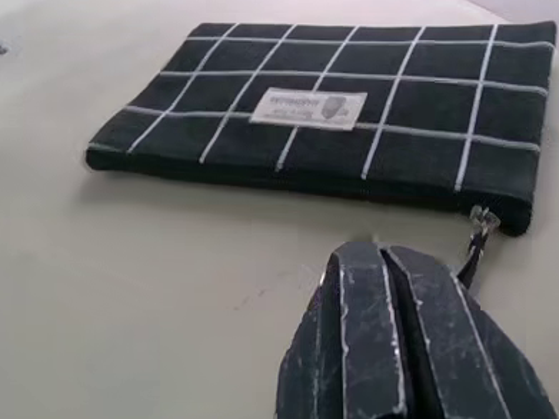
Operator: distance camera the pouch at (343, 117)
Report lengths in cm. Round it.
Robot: Somewhere near 25 cm.
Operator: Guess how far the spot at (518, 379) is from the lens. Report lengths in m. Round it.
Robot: Approximately 0.06 m.
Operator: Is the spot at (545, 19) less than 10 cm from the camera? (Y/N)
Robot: N
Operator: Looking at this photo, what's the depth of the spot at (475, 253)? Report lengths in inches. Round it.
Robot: About 8 in from the camera.
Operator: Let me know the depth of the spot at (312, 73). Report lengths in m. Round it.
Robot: About 0.28 m.
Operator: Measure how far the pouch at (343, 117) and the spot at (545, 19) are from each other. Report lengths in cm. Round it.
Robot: Roughly 12 cm.
